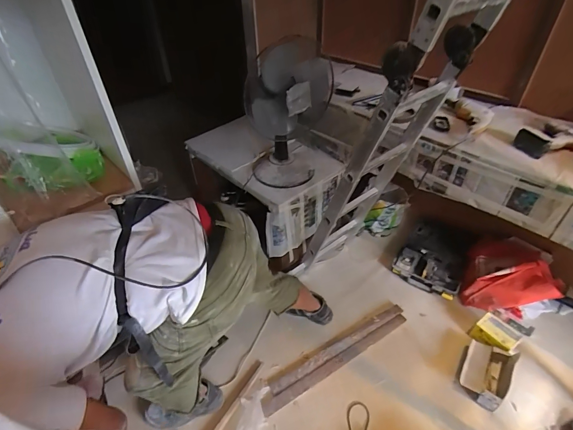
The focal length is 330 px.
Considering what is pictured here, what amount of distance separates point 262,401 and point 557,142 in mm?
1426

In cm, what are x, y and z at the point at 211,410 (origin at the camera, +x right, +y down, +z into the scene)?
(-28.7, 75.3, 126.9)

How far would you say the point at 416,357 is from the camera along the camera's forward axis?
139.7cm

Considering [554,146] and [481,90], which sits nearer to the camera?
[554,146]

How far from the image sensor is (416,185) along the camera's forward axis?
1.417m

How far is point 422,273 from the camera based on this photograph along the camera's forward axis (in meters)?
1.679

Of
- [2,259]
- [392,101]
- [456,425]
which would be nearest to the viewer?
[2,259]

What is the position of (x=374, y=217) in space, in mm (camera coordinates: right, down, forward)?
(507, 17, 1893)

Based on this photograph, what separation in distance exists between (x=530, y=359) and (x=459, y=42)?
1221 millimetres

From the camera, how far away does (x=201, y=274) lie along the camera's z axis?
690 millimetres

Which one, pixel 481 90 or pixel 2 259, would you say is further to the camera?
pixel 481 90

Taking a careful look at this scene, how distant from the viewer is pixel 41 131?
892 millimetres

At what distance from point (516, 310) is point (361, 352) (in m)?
0.737

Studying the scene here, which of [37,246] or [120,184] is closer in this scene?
[37,246]

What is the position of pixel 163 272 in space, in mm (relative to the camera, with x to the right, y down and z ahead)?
(-250, 116, 670)

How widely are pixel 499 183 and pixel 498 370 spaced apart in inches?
30.32

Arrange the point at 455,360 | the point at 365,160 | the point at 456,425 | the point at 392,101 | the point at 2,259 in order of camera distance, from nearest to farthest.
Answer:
the point at 2,259 < the point at 392,101 < the point at 365,160 < the point at 456,425 < the point at 455,360

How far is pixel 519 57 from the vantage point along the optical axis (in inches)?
50.42

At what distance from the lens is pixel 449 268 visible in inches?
66.23

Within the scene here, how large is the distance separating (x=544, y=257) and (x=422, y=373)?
0.825 metres

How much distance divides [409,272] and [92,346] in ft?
4.741

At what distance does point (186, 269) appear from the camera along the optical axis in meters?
0.685

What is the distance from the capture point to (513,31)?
124.9 cm
